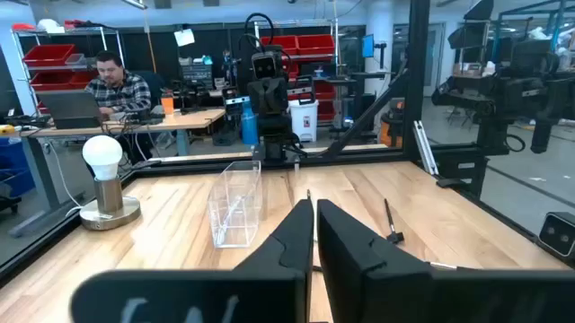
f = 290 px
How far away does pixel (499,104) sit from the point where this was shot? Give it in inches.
29.8 in
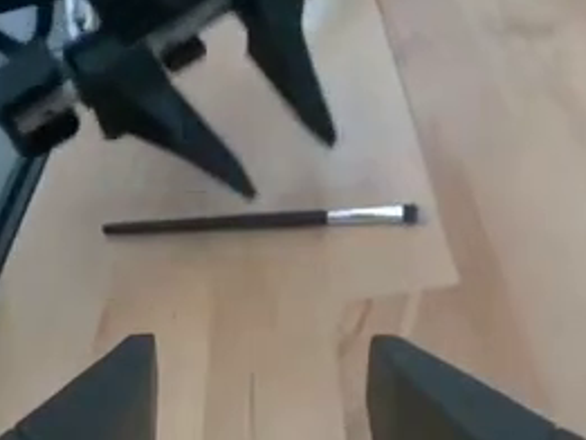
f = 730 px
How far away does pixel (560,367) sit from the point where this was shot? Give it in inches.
9.2 in
